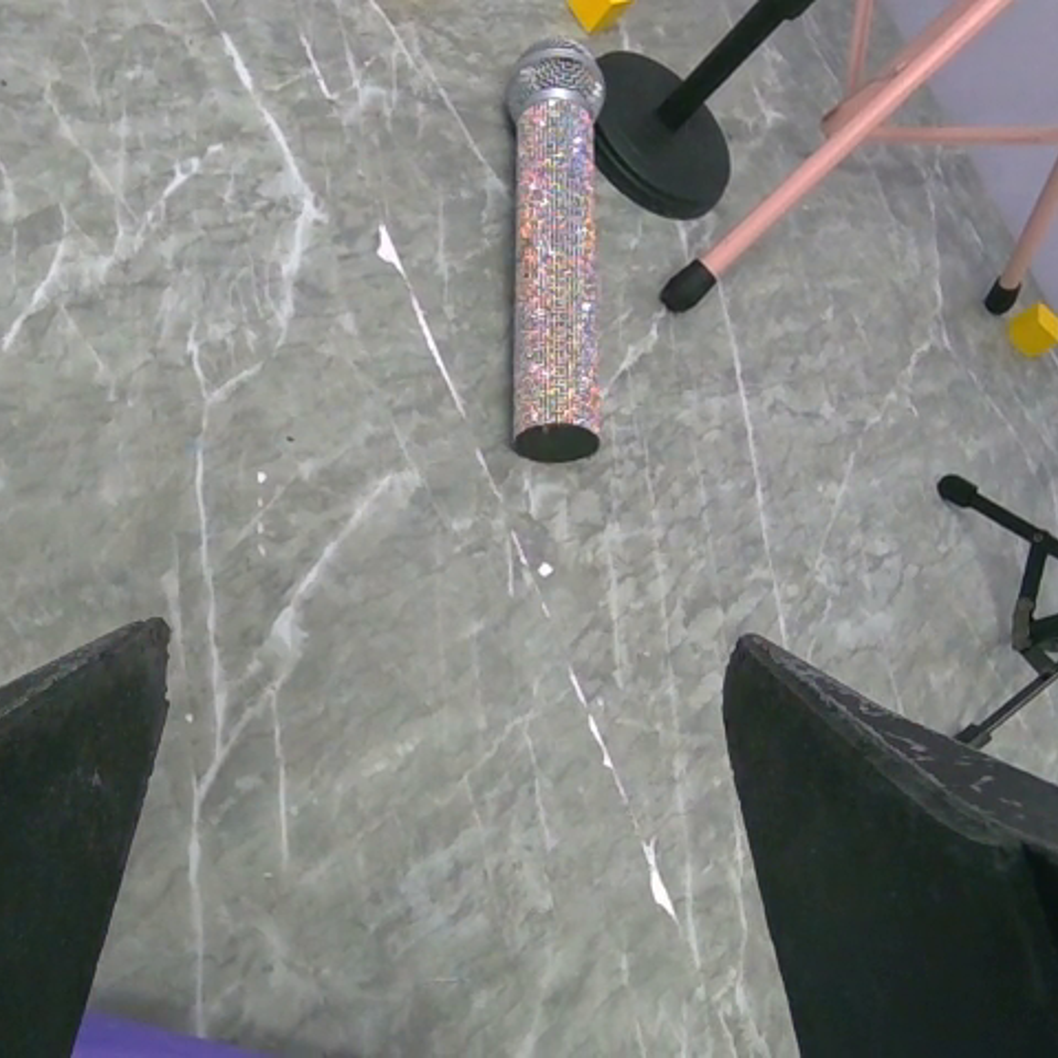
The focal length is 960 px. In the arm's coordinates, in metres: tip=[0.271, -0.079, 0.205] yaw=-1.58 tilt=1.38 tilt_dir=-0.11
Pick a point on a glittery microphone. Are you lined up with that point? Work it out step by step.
Glittery microphone: pixel (552, 100)
Spot straight below the gripper: (173, 827)
Error right in the picture ≈ 0.120 m
Error up in the picture ≈ 0.356 m
Picture right, in the arm's axes = (cos(yaw), sin(yaw)) = (cos(-1.58), sin(-1.58)) = (-0.009, -1.000)
Picture up, in the arm's axes = (-sin(yaw), cos(yaw)) = (1.000, -0.009)
Move = error right × picture right + error up × picture up = 0.120 × (-0.009, -1.000) + 0.356 × (1.000, -0.009) = (0.355, -0.123) m
Goal = tip + move = (0.271, -0.079) + (0.355, -0.123) = (0.626, -0.202) m
Distance to move = √(0.355² + (-0.123)²) = 0.376 m
Lined up (within 0.02 m)? 0.376 ≥ 0.02, so no
